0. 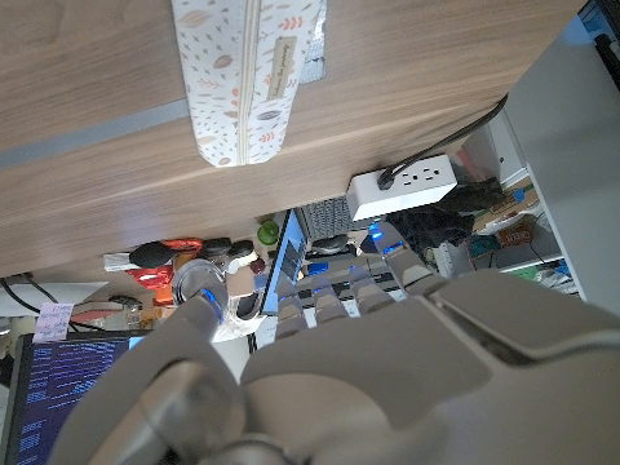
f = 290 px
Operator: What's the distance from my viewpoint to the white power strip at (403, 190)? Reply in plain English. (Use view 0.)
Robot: Around 43.1 centimetres.
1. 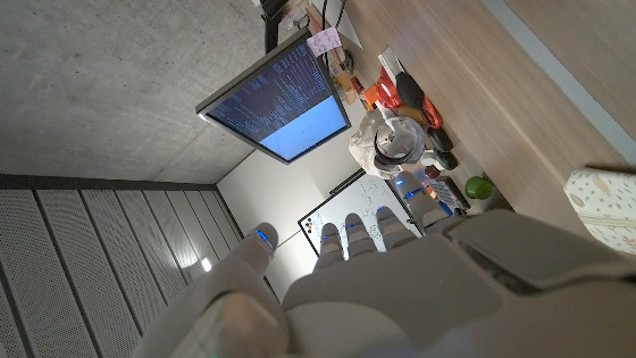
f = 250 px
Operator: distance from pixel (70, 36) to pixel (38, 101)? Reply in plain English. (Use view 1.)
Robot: Best guess: 31.9 centimetres.
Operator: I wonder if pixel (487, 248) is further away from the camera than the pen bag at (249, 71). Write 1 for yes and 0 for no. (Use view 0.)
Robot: 1
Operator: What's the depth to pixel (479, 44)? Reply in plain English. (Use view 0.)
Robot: 26.9 centimetres.
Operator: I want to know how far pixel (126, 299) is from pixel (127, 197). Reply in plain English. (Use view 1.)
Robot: I'd say 65.6 centimetres.
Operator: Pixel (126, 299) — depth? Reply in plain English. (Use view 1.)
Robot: The camera is 126.4 centimetres from pixel (126, 299).
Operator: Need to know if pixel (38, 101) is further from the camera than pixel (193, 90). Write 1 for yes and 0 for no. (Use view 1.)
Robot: 0
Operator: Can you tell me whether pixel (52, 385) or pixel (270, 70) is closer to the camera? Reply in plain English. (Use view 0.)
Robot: Pixel (270, 70) is in front.
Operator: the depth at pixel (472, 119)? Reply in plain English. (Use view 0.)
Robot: Estimated at 38.0 centimetres.
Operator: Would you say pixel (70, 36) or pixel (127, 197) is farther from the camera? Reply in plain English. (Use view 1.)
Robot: The farther one is pixel (127, 197).
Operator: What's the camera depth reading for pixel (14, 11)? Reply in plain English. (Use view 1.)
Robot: 75.5 centimetres, roughly.
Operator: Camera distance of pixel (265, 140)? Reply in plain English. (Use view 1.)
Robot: About 99.3 centimetres from the camera.
